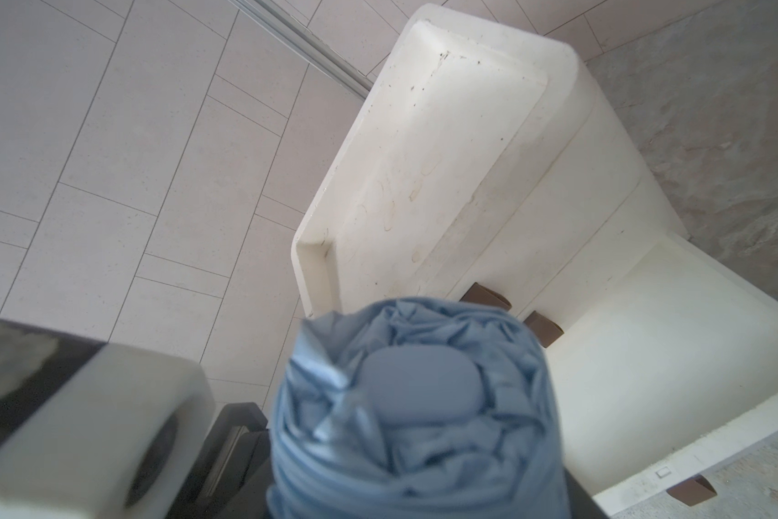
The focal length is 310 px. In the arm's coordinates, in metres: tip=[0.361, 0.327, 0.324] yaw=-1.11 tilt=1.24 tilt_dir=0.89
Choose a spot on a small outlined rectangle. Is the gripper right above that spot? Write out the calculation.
Small outlined rectangle: pixel (664, 471)
Spot straight below the gripper: (661, 457)
Gap right in the picture ≈ -0.001 m
Gap up in the picture ≈ -0.007 m
Picture right, in the arm's axes = (cos(yaw), sin(yaw)) = (cos(-1.11), sin(-1.11)) = (0.445, -0.896)
Picture up, in the arm's axes = (-sin(yaw), cos(yaw)) = (0.896, 0.445)
Move = gap right × picture right + gap up × picture up = -0.001 × (0.445, -0.896) + (-0.007) × (0.896, 0.445) = (-0.007, -0.002) m
New position = tip + move = (0.361, 0.327) + (-0.007, -0.002) = (0.354, 0.325) m
Length of the move = √((-0.007)² + (-0.002)²) = 0.007 m
Lined up (within 0.02 m)? 0.007 < 0.02, so yes
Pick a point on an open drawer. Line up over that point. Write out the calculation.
Open drawer: pixel (673, 340)
Spot straight below the gripper: (661, 457)
Gap right in the picture ≈ 0.021 m
Gap up in the picture ≈ 0.090 m
Picture right, in the arm's axes = (cos(yaw), sin(yaw)) = (cos(-1.11), sin(-1.11)) = (0.445, -0.896)
Picture up, in the arm's axes = (-sin(yaw), cos(yaw)) = (0.896, 0.445)
Move = gap right × picture right + gap up × picture up = 0.021 × (0.445, -0.896) + 0.090 × (0.896, 0.445) = (0.090, 0.021) m
New position = tip + move = (0.361, 0.327) + (0.090, 0.021) = (0.451, 0.348) m
Length of the move = √(0.090² + 0.021²) = 0.092 m
Already lined up (within 0.02 m)? 0.092 ≥ 0.02, so no
